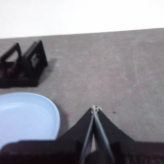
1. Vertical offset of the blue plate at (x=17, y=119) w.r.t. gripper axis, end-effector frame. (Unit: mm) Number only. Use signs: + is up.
-100
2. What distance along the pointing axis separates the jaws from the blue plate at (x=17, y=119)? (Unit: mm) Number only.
131
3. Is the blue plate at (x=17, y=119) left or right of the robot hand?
left
